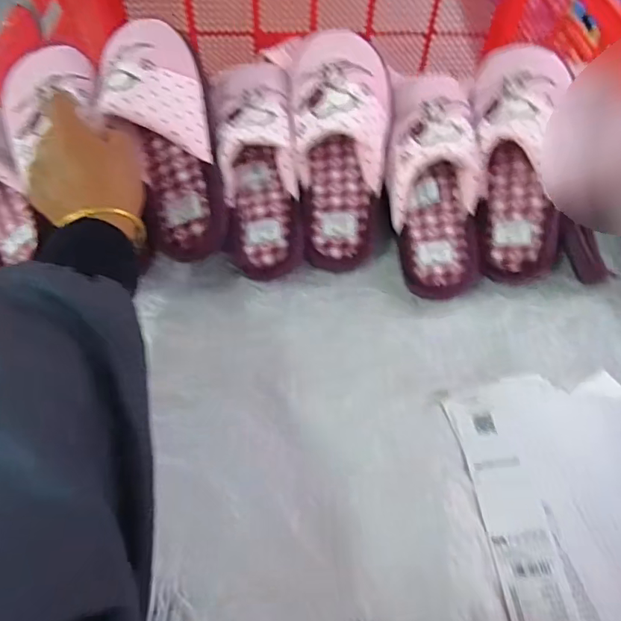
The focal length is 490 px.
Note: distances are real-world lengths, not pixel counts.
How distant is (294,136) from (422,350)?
0.781ft

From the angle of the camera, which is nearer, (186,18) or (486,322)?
(486,322)

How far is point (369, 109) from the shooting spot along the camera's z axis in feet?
1.53

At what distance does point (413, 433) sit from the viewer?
0.41 metres

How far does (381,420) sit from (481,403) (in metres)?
0.09

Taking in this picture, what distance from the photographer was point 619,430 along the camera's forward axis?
1.335 feet

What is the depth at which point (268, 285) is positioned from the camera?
1.648 feet

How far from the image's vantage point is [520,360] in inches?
18.08

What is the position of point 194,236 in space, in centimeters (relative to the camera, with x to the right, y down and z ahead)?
(-10.6, -6.8, 44.8)

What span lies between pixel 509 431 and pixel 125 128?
0.44 metres

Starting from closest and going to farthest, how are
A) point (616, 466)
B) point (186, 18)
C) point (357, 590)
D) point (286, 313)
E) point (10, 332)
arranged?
1. point (10, 332)
2. point (357, 590)
3. point (616, 466)
4. point (286, 313)
5. point (186, 18)

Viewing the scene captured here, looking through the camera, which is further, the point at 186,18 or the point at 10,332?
the point at 186,18

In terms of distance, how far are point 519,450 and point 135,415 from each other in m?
0.30

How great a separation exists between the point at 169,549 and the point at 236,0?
1.17 m

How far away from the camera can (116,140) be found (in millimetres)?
420

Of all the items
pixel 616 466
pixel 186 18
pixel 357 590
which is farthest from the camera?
pixel 186 18

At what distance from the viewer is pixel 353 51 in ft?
1.64

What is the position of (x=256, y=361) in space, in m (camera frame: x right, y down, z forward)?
(-0.050, 0.047, 0.451)

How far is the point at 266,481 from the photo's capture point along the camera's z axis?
0.39 metres

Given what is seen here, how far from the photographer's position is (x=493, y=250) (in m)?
0.49

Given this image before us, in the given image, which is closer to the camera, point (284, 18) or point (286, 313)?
point (286, 313)

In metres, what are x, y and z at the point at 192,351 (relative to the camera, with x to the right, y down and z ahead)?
(-0.109, 0.038, 0.452)

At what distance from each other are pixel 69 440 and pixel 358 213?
1.146 feet
